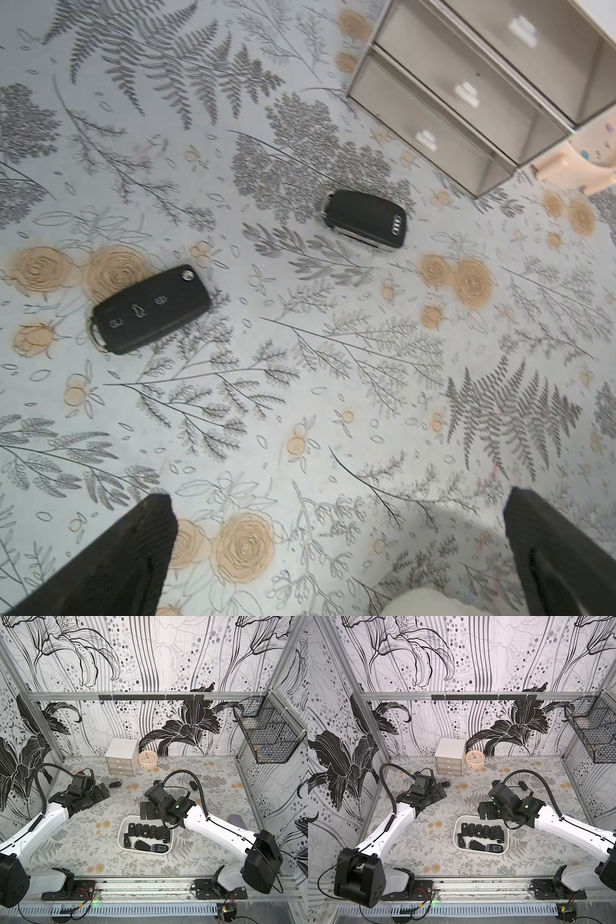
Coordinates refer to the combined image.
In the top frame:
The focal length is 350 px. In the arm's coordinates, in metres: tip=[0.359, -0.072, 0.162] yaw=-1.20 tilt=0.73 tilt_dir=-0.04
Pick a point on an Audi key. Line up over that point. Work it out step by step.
Audi key: pixel (367, 219)
Where the gripper would land: (258, 431)
Offset right in the picture ≈ 0.074 m
Offset up in the picture ≈ 0.146 m
Picture right, in the arm's axes = (cos(yaw), sin(yaw)) = (cos(-1.20), sin(-1.20)) = (0.362, -0.932)
Picture up, in the arm's axes = (-sin(yaw), cos(yaw)) = (0.932, 0.362)
Move = offset right × picture right + offset up × picture up = 0.074 × (0.362, -0.932) + 0.146 × (0.932, 0.362) = (0.163, -0.016) m
Target = tip + move = (0.359, -0.072) + (0.163, -0.016) = (0.522, -0.088) m
Distance to move = √(0.163² + (-0.016)²) = 0.164 m
Lined up before the move (within 0.02 m)? 0.164 ≥ 0.02, so no
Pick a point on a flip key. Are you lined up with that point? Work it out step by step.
Flip key: pixel (149, 309)
Where the gripper would land: (258, 431)
Offset right in the picture ≈ -0.071 m
Offset up in the picture ≈ 0.072 m
Picture right, in the arm's axes = (cos(yaw), sin(yaw)) = (cos(-1.20), sin(-1.20)) = (0.362, -0.932)
Picture up, in the arm's axes = (-sin(yaw), cos(yaw)) = (0.932, 0.362)
Move = offset right × picture right + offset up × picture up = -0.071 × (0.362, -0.932) + 0.072 × (0.932, 0.362) = (0.041, 0.092) m
Target = tip + move = (0.359, -0.072) + (0.041, 0.092) = (0.400, 0.020) m
Distance to move = √(0.041² + 0.092²) = 0.101 m
Lined up (within 0.02 m)? 0.101 ≥ 0.02, so no
